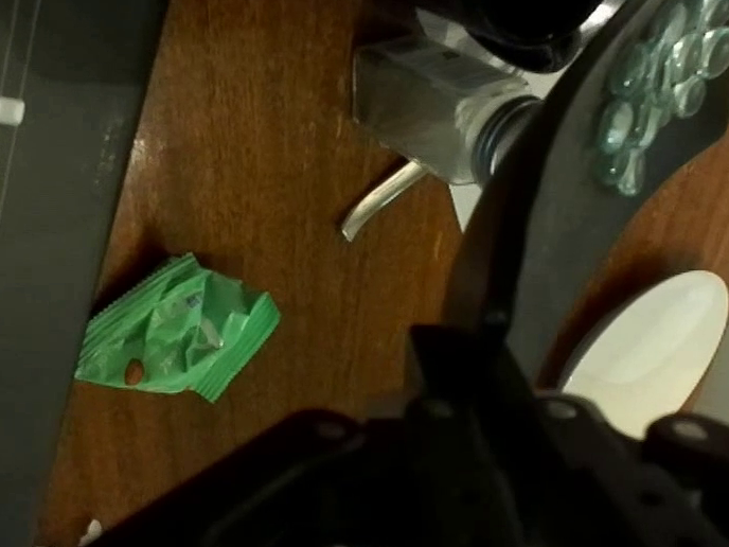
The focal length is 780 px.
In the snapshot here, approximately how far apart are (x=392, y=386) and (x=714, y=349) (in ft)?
1.190

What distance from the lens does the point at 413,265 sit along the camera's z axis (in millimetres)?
486

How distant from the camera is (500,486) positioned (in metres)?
0.101

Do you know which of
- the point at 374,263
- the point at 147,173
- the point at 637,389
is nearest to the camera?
the point at 147,173

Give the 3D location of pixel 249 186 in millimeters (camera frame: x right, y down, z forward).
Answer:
(-57, -43, 384)

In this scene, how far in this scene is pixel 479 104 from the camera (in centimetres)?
32.7

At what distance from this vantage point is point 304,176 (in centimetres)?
40.2

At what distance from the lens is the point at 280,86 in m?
0.367

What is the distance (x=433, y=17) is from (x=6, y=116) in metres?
0.225

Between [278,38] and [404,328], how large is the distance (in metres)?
0.221

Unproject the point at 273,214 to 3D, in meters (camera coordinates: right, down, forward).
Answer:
(-0.047, -0.031, 0.402)

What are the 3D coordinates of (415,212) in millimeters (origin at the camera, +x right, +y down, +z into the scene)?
(30, -36, 462)

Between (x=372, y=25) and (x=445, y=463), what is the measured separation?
1.020 feet

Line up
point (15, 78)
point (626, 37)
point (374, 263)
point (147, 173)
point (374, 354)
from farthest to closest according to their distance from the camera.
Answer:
point (374, 354)
point (374, 263)
point (147, 173)
point (15, 78)
point (626, 37)

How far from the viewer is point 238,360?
40.9cm

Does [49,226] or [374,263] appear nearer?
[49,226]

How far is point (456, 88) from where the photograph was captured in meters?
0.336

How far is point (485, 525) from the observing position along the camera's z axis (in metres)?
0.092

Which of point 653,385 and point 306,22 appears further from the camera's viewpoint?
point 653,385

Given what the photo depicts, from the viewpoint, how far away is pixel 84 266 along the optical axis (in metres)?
0.278

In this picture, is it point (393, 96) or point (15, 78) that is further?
point (393, 96)

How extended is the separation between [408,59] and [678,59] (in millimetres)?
203

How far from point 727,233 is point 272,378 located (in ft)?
1.472
